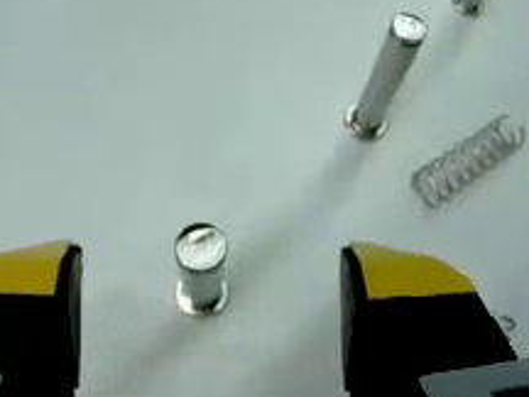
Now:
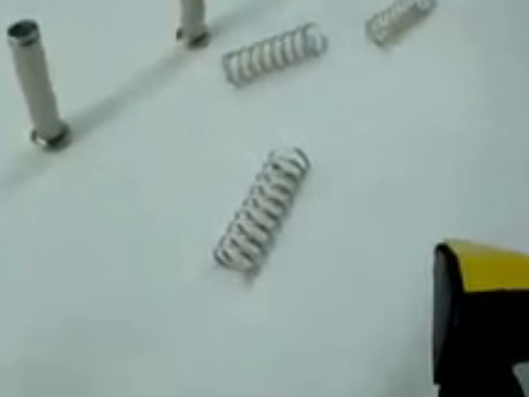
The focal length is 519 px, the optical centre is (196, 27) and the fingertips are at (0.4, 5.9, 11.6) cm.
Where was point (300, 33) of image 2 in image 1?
[494, 126]
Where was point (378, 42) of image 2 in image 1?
out of view
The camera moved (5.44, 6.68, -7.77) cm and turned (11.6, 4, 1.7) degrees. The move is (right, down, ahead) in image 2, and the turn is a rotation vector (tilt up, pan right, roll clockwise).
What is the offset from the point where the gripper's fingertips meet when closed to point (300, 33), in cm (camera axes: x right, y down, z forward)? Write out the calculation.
Match in image 1: (494, 126)
Lens distortion: large, but it has little effect on this depth
With the camera's turn undone = (494, 126) rotated by (-11.6, -4, -1.7) degrees = (468, 226)
Shift in y = 226 - 33 = 193 px
Pixels from centre = 226 - 27 = 199 px
Depth = (focal length × move down - pixels from centre × move ahead) / shift = (519 × 6.68 - 199 × (-7.77)) / 193 = (3466.92 - (-1546.23)) / 193 = 5013.15 / 193 = 26.0 cm
Right of the camera = (x - centre x) × depth / focal length = (300 - 196) × 26.0 / 519 = 5.2 cm
Down from the camera = (y - centre y) × depth / focal length = (33 - 27) × 26.0 / 519 = 0.3 cm
From the fingertips = (right, down, depth) - fingertips = (5.2, 0.3, 26.0) - (0.4, 5.9, 11.6) = (4.8, -5.6, 14.4) cm
Would the fingertips close on that exact spot? no
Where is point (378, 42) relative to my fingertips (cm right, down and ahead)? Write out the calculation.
Match in image 1: out of view, so can't triangulate
Depth by eye ≈ 25.9 cm
Right of the camera ≈ 9.5 cm
Down from the camera ≈ 0.8 cm
From the fingertips = (right, down, depth) - fingertips = (9.5, 0.8, 25.9) - (0.4, 5.9, 11.6) = (9.1, -5.1, 14.3) cm
Would the fingertips close on that exact spot? no
